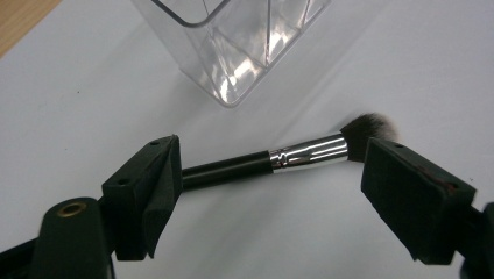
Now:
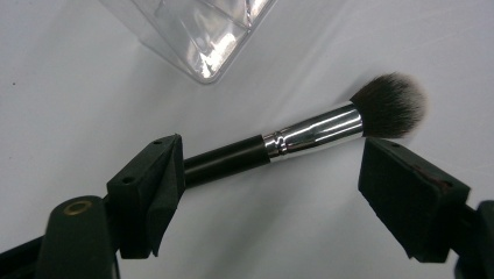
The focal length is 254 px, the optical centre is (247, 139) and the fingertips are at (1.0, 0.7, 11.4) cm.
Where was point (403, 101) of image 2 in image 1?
[379, 135]
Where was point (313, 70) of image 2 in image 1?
[314, 105]
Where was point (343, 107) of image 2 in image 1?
[334, 135]
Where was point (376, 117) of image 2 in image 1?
[358, 145]
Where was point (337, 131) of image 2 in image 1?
[327, 154]
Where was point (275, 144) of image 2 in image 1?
[278, 159]
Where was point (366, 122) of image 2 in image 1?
[350, 149]
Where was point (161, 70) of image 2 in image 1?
[193, 93]
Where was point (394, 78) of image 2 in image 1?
[373, 117]
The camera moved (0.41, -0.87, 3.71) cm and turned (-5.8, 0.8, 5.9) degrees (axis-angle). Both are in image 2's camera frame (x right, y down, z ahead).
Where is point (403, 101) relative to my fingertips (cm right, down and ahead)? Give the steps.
Same point in image 1: (379, 135)
Lens distortion: small
With the camera's turn undone = (379, 135) rotated by (5.8, -0.8, -5.9) degrees = (373, 96)
Disparity in x = 373 - 403 = -30 px
Pixels from centre = 373 - 247 = 126 px
Depth = (focal length · move right - pixels from centre · move ahead) / disparity = (254 · 0.41 - 126 · 3.71) / (-30) = (104.14 - 467.46) / (-30) = -363.32 / (-30) = 12.1 cm
Right of the camera = (x - centre x) · depth / focal length = (403 - 247) · 12.1 / 254 = 7.4 cm
Down from the camera = (y - centre y) · depth / focal length = (101 - 139) · 12.1 / 254 = -1.8 cm
Offset = (right, down, depth) - fingertips = (7.4, -1.8, 12.1) - (1.0, 0.7, 11.4) = (6.4, -2.5, 0.7) cm
Would the fingertips close on that exact spot? no
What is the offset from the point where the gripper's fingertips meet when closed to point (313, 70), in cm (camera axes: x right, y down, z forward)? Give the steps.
Same point in image 1: (314, 105)
Lens distortion: small
With the camera's turn undone = (314, 105) rotated by (5.8, -0.8, -5.9) degrees = (306, 72)
Disparity in x = 306 - 313 = -7 px, too small to triangulate
Estimated depth ≈ 14.9 cm
Right of the camera = (x - centre x) · depth / focal length = (313 - 247) · 14.9 / 254 = 3.9 cm
Down from the camera = (y - centre y) · depth / focal length = (70 - 139) · 14.9 / 254 = -4.0 cm
Offset = (right, down, depth) - fingertips = (3.9, -4.0, 14.9) - (1.0, 0.7, 11.4) = (2.9, -4.7, 3.5) cm
Would the fingertips close on that exact spot? no
